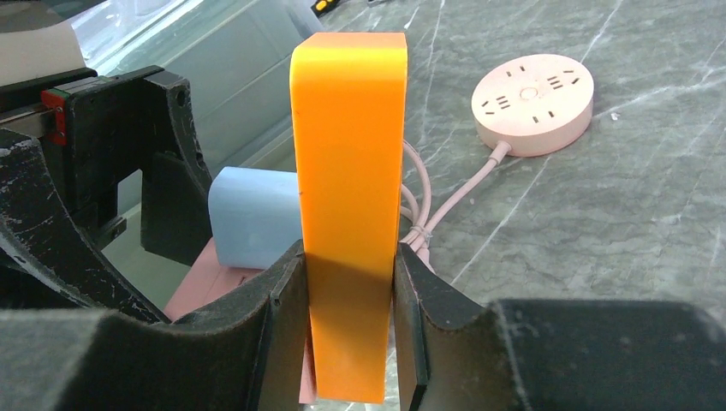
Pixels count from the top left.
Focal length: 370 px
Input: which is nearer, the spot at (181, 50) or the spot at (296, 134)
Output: The closer one is the spot at (296, 134).
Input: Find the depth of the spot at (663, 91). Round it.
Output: The depth is 31 cm.
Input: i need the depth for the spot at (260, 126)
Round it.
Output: Approximately 30 cm.
